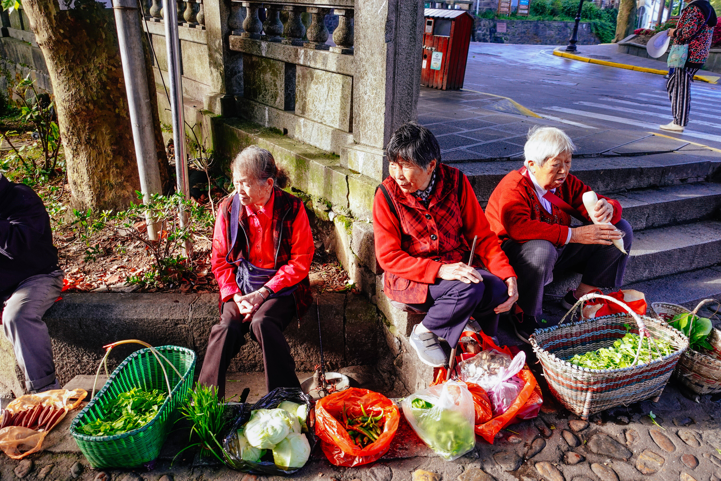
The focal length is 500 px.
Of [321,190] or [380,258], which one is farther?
[321,190]

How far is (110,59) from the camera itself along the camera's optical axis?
14.6ft

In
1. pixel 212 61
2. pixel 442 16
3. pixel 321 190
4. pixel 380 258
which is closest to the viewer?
pixel 380 258

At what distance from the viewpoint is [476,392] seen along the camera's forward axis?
290 cm

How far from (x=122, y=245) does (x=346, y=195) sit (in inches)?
79.9

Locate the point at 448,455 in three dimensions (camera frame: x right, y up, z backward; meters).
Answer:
(0.47, -1.14, -2.65)

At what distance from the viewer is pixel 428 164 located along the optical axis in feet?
9.62

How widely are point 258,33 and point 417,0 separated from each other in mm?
2467

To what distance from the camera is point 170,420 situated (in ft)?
8.85

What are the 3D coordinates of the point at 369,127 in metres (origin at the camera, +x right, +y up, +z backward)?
(0.06, 0.84, -3.72)

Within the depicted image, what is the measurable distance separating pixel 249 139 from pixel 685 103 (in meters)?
6.15

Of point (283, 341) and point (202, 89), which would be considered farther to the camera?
point (202, 89)

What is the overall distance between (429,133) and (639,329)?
1776mm

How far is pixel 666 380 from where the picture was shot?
118 inches

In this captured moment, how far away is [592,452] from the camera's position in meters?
2.77

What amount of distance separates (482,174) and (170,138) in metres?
4.42

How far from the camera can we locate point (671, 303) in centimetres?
361

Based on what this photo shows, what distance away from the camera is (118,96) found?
454 centimetres

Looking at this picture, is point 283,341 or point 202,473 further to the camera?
point 283,341

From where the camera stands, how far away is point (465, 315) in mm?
2938

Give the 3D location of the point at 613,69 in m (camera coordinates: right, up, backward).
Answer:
(8.55, 5.78, -16.84)

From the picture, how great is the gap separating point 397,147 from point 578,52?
873 inches

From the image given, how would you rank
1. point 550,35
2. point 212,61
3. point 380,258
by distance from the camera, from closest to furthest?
point 380,258 → point 212,61 → point 550,35
